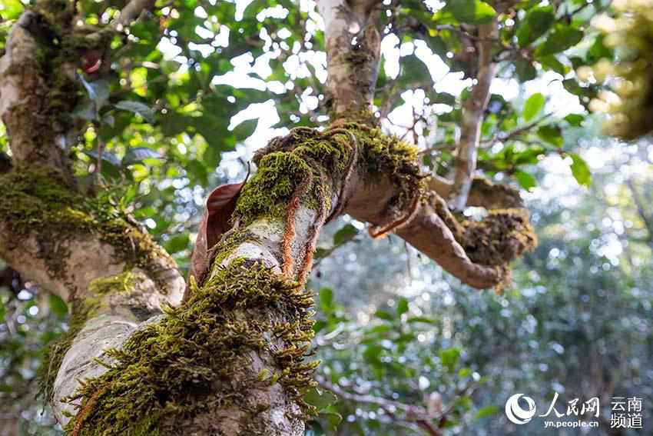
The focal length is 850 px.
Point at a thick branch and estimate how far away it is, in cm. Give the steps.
Pixel: (472, 118)
Edge pixels: (457, 209), (492, 20)
Span in the image = √((492 - 457)² + (209 - 20)²) = 192 px
Actual span ≈ 28.1 cm
Depth = focal length × actual span / span in the image = 850 × 28.1 / 192 = 124.4 cm
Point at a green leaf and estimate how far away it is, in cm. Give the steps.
Pixel: (559, 40)
Edge pixels: (535, 53), (581, 30)
Span in the image = √((581 - 535)² + (53 - 30)²) = 51 px
Actual span ≈ 7.2 cm
Depth = focal length × actual span / span in the image = 850 × 7.2 / 51 = 120.0 cm
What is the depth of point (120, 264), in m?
0.976
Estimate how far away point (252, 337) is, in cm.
71.9
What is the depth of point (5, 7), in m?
1.318
